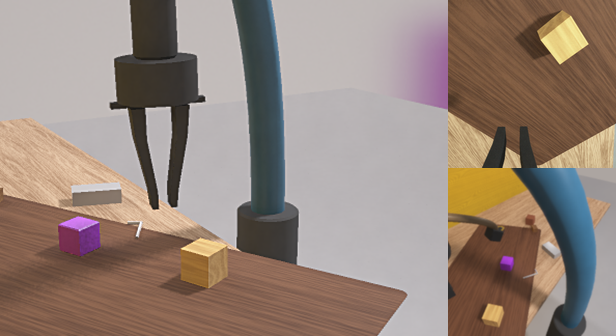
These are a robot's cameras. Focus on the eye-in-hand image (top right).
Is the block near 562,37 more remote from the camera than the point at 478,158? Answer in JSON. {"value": false}
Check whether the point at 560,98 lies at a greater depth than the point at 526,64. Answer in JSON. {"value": true}
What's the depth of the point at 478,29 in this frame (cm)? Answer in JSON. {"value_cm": 21}
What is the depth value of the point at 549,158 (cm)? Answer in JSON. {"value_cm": 37}
